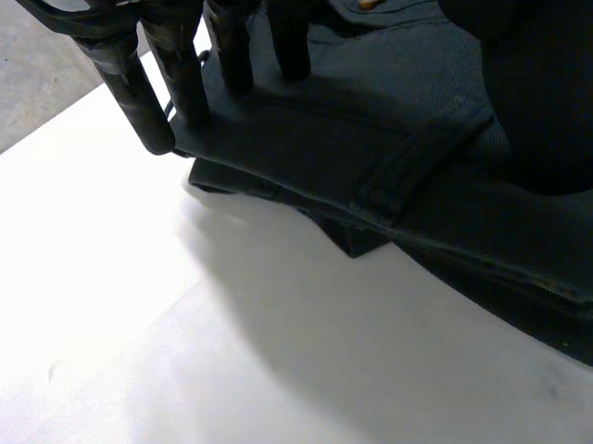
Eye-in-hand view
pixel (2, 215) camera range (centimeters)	31
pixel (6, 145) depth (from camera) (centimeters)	53
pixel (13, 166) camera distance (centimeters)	42
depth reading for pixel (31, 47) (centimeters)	51
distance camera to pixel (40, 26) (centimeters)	51
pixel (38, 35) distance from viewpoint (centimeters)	51
